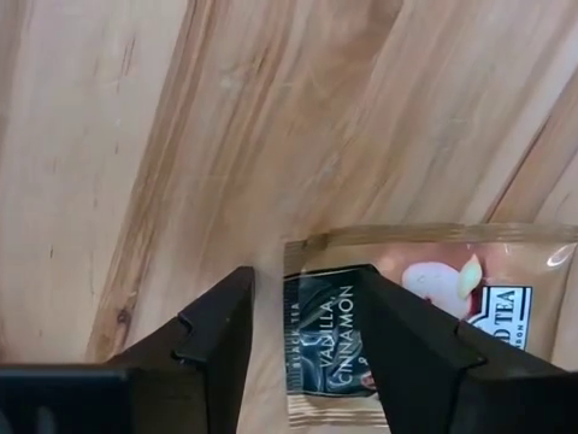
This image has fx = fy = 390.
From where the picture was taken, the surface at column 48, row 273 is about 9.3cm away.
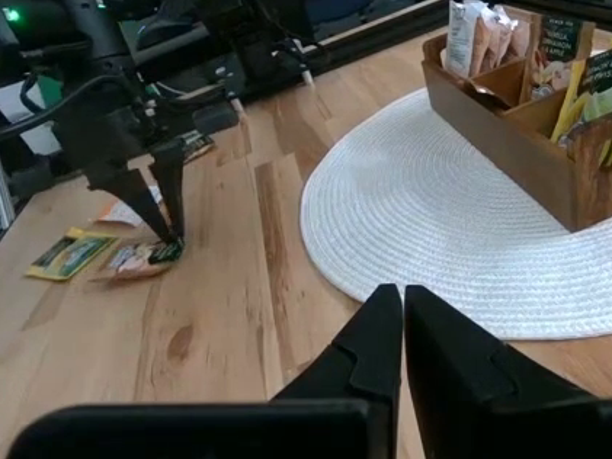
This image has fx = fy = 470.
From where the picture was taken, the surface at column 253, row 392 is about 26.8cm away.
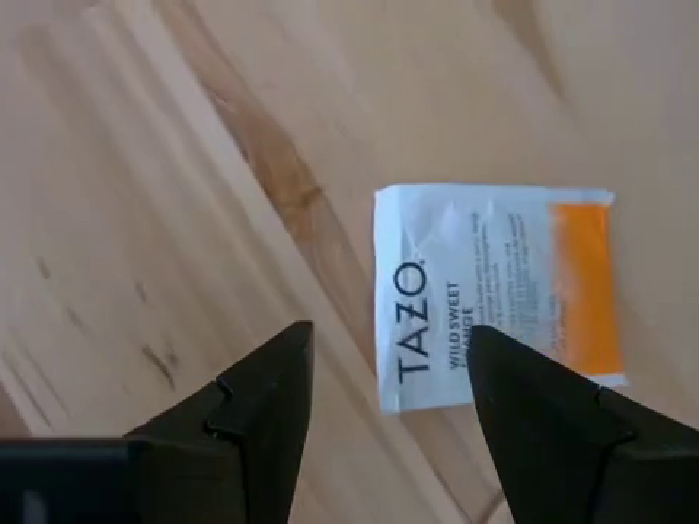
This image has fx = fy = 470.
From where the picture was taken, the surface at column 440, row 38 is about 16.6cm away.
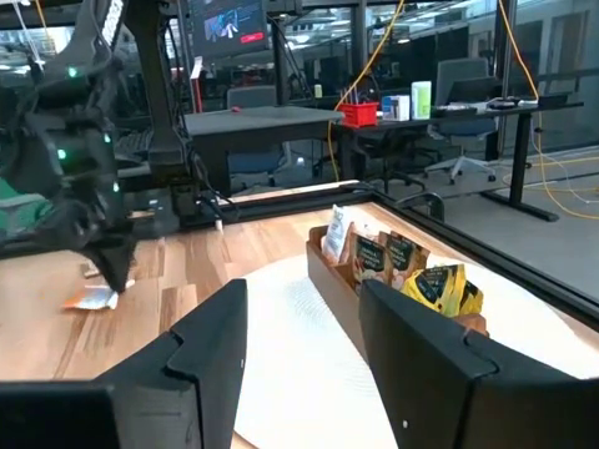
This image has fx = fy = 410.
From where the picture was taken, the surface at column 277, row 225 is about 73.1cm away.
